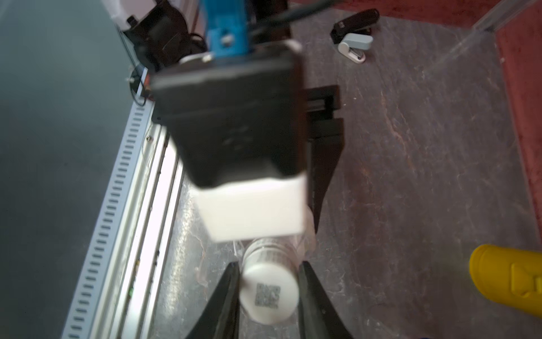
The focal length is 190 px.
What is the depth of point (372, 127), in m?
0.411
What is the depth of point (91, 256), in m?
0.328
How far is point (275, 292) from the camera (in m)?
0.086
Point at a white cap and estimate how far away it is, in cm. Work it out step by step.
Position in the image: (270, 287)
Opposite edges: (241, 279), (297, 284)
Apparent size = sqrt((297 - 241)^2 + (284 - 279)^2) = 56 px
Actual size: about 2.6 cm
Distance from the camera = focal length * actual size / apparent size = 190 * 2.6 / 56 = 8.8 cm
